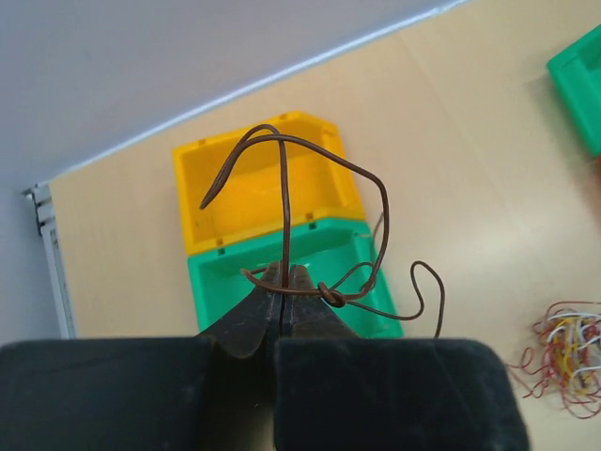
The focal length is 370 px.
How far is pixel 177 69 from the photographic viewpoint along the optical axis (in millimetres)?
420

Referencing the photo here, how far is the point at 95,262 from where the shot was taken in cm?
44.4

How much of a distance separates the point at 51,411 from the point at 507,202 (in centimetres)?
44.6

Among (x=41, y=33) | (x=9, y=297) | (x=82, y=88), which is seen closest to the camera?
(x=41, y=33)

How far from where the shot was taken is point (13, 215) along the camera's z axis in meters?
0.48

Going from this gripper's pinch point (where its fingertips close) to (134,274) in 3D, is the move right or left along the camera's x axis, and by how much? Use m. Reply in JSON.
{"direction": "left", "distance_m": 0.193}

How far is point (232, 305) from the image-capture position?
38.7 cm

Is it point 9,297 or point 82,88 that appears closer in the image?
point 82,88

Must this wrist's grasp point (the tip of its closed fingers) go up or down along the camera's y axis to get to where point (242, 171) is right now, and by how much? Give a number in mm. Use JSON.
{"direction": "up", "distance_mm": 87}

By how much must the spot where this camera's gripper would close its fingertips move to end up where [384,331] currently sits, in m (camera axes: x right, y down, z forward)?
(0.080, 0.076, 0.186)

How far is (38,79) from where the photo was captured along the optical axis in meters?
0.37

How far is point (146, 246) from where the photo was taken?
0.44 metres

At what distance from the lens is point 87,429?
29mm

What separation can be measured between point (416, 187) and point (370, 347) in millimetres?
407

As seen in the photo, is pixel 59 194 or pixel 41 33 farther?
pixel 59 194

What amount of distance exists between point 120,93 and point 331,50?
0.27 meters

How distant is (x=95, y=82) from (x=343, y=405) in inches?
18.26

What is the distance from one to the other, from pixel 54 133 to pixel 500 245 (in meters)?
0.53

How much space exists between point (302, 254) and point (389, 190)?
0.406 feet

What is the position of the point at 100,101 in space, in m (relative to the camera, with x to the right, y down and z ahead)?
(-0.234, -0.149, 0.421)

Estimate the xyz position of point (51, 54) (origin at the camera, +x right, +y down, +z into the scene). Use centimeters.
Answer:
(-24.2, -16.9, 35.0)

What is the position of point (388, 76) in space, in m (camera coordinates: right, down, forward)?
(0.107, -0.194, 0.460)

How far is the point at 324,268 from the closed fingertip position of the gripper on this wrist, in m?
0.26

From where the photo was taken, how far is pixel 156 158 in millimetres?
472

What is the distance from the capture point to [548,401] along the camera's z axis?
0.34 metres

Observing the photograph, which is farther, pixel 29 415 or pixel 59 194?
pixel 59 194

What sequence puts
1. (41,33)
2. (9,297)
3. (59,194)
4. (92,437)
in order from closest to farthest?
(92,437)
(41,33)
(9,297)
(59,194)
